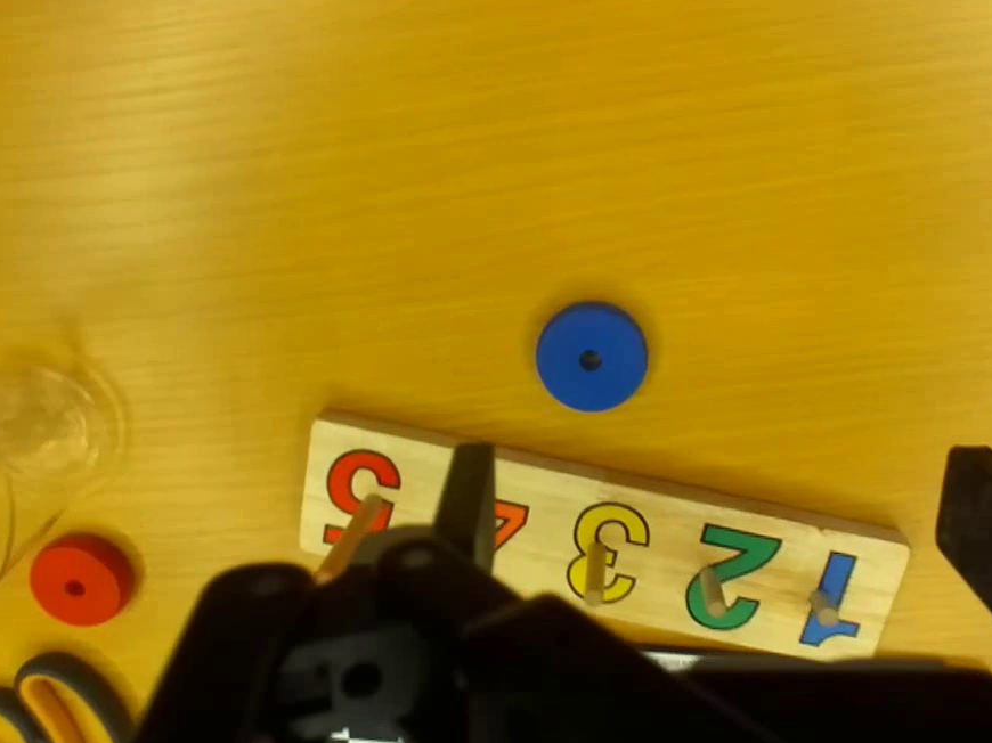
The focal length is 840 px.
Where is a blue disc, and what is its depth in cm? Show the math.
Pixel: (592, 341)
Edges: (536, 357), (647, 357)
Size in pixels = 647 - 536 = 111 px
True size ≈ 3.8 cm
Distance from the camera = focal length * true size / size in pixels = 840 * 3.8 / 111 = 28.8 cm
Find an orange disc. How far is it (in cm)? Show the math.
Pixel: (81, 578)
Edges: (48, 613), (115, 546)
Size in pixels = sqrt((115 - 48)^2 + (613 - 546)^2) = 95 px
True size ≈ 3.9 cm
Distance from the camera = focal length * true size / size in pixels = 840 * 3.9 / 95 = 34.5 cm
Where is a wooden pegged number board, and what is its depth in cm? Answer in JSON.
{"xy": [785, 555], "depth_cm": 30.0}
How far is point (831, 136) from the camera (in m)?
0.267
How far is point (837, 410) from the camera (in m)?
0.294
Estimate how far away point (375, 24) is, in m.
0.265
